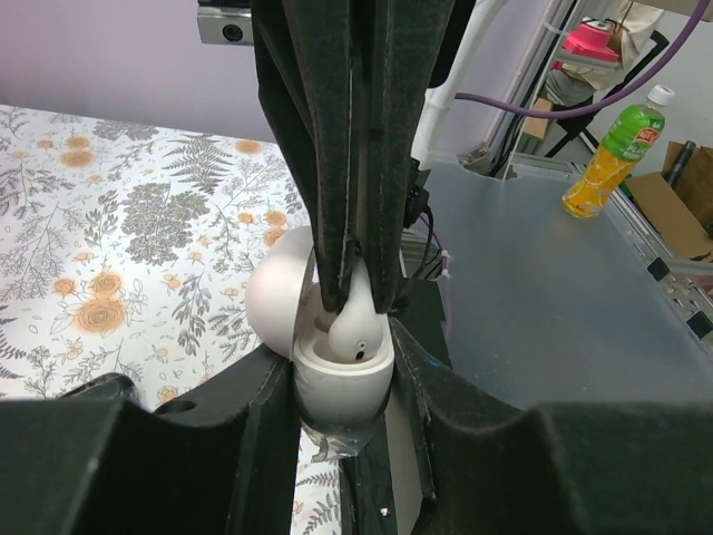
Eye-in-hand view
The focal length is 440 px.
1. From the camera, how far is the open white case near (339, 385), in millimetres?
94 millimetres
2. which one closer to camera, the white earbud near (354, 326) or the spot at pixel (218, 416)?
the spot at pixel (218, 416)
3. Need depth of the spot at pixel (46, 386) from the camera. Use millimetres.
374 millimetres
